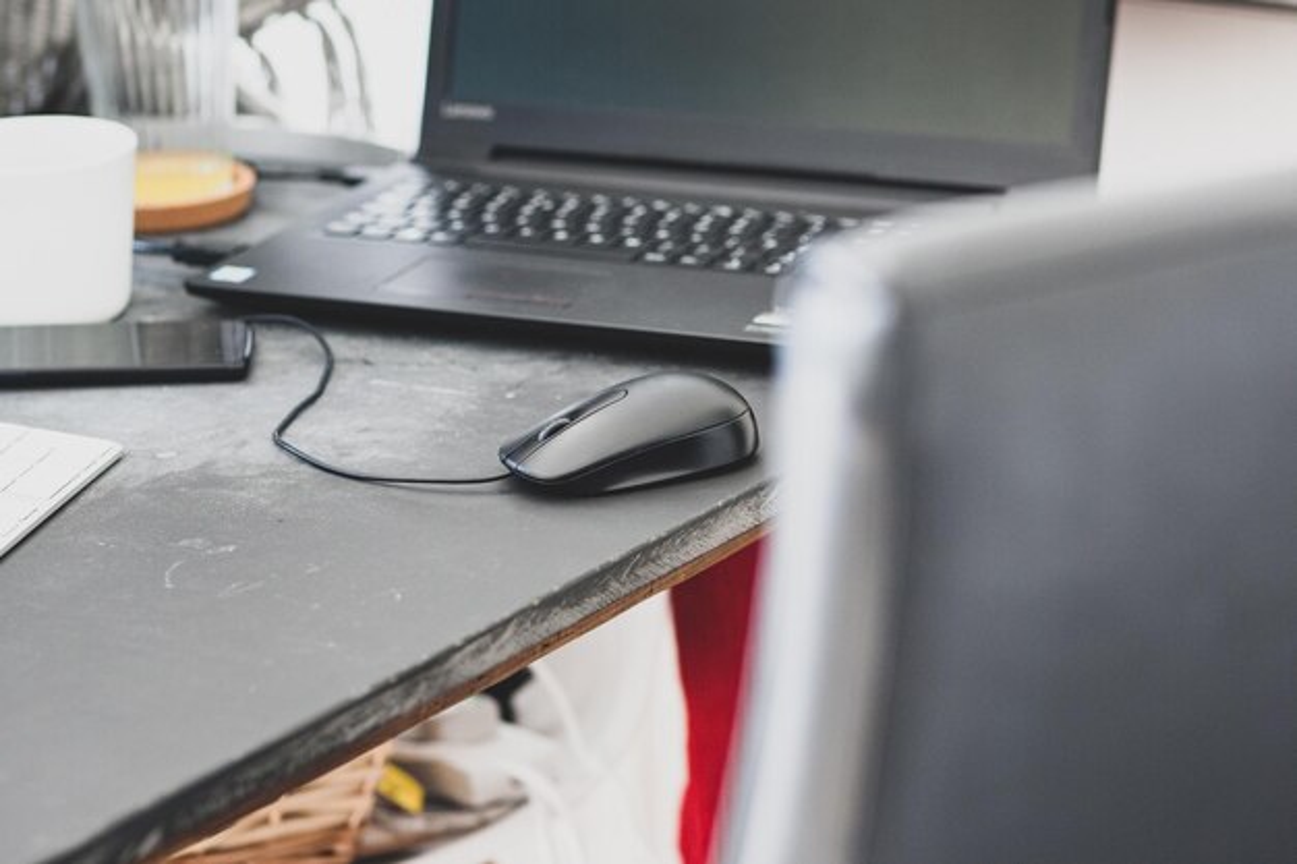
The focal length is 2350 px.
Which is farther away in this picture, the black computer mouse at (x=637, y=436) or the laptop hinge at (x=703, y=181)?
The laptop hinge is further away.
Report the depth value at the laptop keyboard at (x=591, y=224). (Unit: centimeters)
That's 117.1 cm.
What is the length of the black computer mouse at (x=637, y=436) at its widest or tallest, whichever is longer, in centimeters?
My estimate is 10.2 cm.
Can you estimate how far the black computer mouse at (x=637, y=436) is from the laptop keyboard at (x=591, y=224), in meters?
Looks like 0.264 m.
